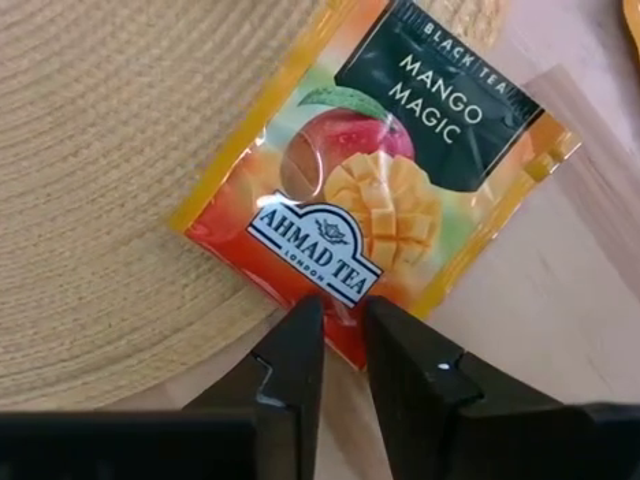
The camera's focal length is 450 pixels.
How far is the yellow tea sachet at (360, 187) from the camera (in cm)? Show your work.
Physical size ~ 7.2 cm
Edge pixels: (273, 295), (471, 51)
Size in pixels = sqrt((471 - 273)**2 + (295 - 51)**2) = 314 px
Depth = focal length * physical size / size in pixels = 450 * 7.2 / 314 = 10.3 cm
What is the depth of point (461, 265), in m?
0.106
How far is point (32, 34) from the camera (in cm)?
13.1
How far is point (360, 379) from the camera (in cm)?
11.0
